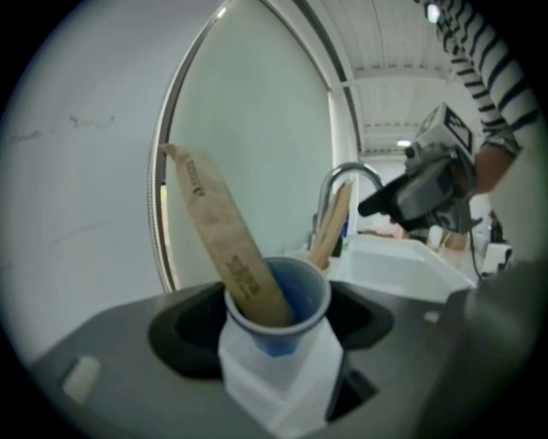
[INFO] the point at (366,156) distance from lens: 320 cm.
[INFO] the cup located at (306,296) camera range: 10 cm.
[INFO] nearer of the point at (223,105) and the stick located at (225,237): The stick located at (225,237).
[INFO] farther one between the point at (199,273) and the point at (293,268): The point at (199,273).
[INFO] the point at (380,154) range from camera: 303 cm.
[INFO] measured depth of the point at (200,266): 27 cm.
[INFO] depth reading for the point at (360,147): 295 cm.
